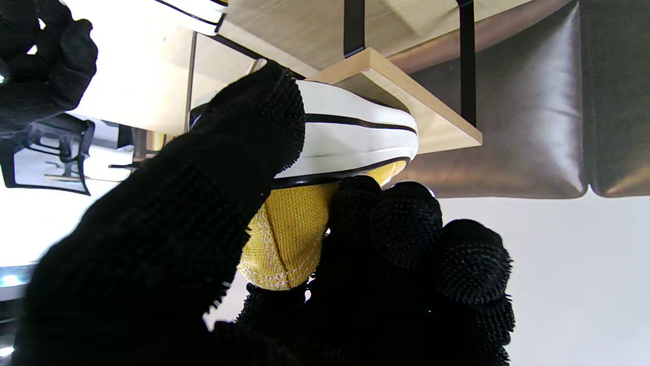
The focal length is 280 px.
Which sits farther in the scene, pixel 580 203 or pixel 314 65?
pixel 314 65

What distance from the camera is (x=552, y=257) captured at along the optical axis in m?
0.258

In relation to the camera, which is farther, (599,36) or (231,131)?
(599,36)

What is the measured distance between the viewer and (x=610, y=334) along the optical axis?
0.225 meters

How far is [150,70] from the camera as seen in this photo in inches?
20.72

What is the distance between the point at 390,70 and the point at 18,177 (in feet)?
8.241

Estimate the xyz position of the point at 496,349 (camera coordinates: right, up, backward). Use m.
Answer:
(0.061, -0.053, -0.093)

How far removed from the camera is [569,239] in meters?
0.252

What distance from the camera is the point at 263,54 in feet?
1.446

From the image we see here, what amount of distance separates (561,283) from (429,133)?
18.4 centimetres

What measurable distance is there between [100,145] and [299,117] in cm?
267.8

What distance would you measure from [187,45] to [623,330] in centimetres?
60.8

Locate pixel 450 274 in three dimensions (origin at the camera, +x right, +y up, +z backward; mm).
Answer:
(44, -27, -92)

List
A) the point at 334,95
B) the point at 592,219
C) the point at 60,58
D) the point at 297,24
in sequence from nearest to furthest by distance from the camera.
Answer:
the point at 334,95 → the point at 60,58 → the point at 592,219 → the point at 297,24

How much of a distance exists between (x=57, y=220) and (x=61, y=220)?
2.4 cm

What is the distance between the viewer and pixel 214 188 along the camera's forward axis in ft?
0.198

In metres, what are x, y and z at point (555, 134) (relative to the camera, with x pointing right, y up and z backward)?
(0.234, 0.058, -0.270)

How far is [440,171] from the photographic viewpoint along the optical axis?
34.6cm

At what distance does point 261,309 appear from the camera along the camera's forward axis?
121mm

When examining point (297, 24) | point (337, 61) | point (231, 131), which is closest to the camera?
point (231, 131)

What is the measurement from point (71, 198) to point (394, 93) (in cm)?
265.1

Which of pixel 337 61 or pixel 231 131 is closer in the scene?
pixel 231 131

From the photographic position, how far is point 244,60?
1.536 feet
